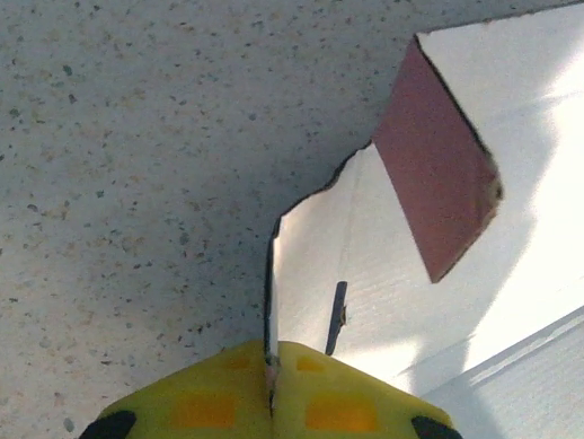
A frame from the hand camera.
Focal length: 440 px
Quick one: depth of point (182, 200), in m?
Close to 0.187 meters.
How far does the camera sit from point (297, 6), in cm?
That's 20.8 centimeters.
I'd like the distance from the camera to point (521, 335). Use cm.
Close to 23.6 centimeters.
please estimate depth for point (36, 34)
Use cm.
16.8 centimeters or so.
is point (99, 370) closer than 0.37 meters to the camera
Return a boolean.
True
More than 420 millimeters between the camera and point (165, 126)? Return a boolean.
False
